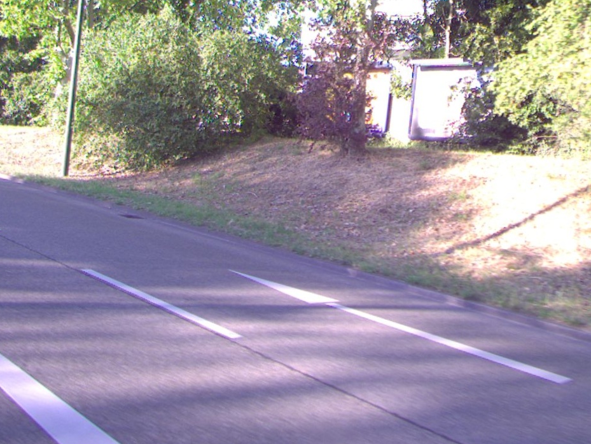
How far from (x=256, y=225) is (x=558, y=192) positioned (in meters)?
6.40

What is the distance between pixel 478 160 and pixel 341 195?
3.75 m

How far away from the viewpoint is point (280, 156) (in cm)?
2032

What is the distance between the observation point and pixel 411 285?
9044 mm

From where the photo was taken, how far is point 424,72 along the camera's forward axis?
901 inches

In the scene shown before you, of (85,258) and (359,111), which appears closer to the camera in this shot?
(85,258)

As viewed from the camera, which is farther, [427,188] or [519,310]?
[427,188]

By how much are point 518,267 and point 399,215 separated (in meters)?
3.84

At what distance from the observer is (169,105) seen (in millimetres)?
21256

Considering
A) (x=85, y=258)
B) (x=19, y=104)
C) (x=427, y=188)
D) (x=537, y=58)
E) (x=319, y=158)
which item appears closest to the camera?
(x=85, y=258)

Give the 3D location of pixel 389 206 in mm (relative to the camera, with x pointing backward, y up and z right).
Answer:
(-14242, 338, 2165)

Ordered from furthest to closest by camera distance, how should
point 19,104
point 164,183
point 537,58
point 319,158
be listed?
point 19,104 → point 164,183 → point 319,158 → point 537,58

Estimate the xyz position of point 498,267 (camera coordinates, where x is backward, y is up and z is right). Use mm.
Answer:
(-10138, -739, 3368)

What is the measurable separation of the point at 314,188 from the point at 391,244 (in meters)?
5.15

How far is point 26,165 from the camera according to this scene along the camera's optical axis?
25.7 metres

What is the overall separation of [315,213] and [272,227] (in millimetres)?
1702

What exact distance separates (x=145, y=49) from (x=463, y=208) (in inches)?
505

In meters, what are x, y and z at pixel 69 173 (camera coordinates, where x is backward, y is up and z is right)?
(-22.49, 1.61, -7.52)

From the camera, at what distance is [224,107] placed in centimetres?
2164

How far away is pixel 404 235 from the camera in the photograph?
40.7 ft

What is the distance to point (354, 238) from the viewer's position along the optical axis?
41.0 ft

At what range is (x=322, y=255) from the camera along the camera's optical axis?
10708mm
